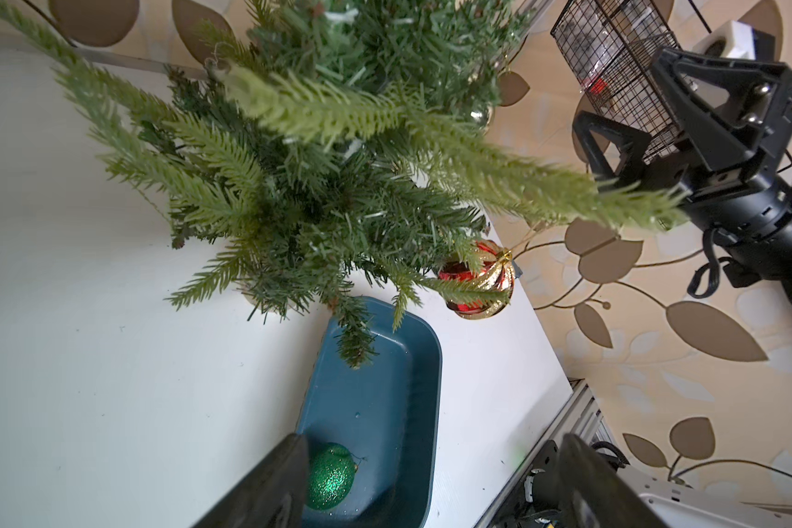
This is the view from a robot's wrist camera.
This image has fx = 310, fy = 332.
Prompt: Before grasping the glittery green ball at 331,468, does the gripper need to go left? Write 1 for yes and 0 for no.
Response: 1

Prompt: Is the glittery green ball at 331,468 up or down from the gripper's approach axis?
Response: In the gripper's frame, pointing straight at the glittery green ball at 331,468 requires the gripper to move down.

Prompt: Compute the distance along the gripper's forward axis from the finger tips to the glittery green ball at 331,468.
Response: Moving straight along its axis, the tool tip reaches the level of the glittery green ball at 331,468 after 13.3 centimeters.

